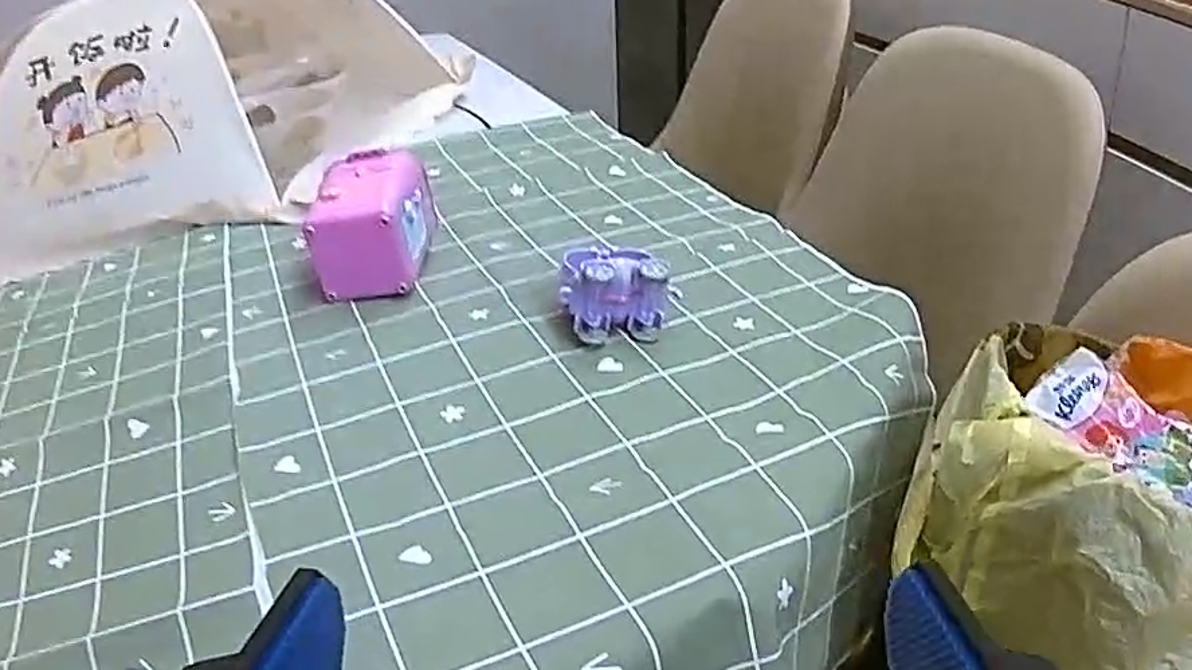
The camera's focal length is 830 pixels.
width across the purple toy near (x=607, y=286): 6.9cm
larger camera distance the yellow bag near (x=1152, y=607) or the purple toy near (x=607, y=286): the purple toy
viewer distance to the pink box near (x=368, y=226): 53.3cm
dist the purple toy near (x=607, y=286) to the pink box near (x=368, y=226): 17.0cm
